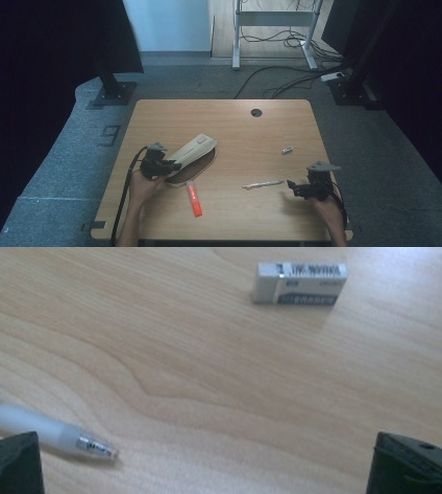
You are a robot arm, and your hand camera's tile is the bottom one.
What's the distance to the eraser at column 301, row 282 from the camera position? 17.3cm
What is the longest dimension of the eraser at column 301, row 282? 4.3cm
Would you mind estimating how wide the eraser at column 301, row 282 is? 1.9cm
